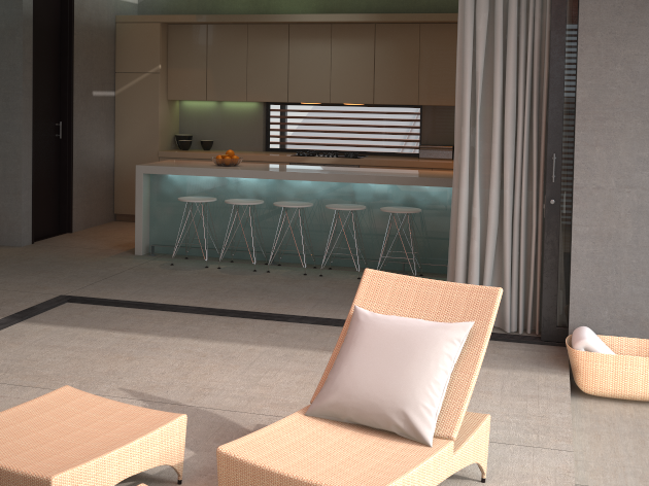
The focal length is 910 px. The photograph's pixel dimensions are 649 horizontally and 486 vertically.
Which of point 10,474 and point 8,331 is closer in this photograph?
point 10,474

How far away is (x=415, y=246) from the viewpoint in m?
8.29

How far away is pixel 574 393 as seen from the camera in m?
5.80

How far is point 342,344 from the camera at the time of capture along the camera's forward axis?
4147 millimetres

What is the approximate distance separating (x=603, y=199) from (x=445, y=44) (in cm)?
484

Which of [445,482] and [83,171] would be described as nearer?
[445,482]

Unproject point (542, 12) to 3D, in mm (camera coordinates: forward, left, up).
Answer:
(6185, -1504, 1583)

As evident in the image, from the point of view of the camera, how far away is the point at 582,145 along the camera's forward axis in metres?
5.84

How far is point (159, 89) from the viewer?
11.0 meters

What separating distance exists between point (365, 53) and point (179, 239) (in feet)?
11.1

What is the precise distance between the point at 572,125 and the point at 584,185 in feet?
1.47

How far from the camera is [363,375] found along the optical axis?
3.94m

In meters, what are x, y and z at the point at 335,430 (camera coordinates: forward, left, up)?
(3.88, -0.04, -0.77)

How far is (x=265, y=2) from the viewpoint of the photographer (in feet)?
36.4

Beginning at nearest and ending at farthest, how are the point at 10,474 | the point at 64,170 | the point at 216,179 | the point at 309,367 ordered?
the point at 10,474 → the point at 309,367 → the point at 216,179 → the point at 64,170

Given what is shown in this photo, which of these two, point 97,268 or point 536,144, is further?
point 97,268

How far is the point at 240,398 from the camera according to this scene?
506 cm

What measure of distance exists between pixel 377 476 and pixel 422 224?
17.2ft

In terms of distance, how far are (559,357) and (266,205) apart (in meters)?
3.70

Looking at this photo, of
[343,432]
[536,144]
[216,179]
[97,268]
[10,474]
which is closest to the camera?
[10,474]

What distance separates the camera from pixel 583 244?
234 inches

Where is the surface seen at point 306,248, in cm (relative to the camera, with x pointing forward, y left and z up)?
(883, 17, -5)

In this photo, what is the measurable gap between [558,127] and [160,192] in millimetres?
4453
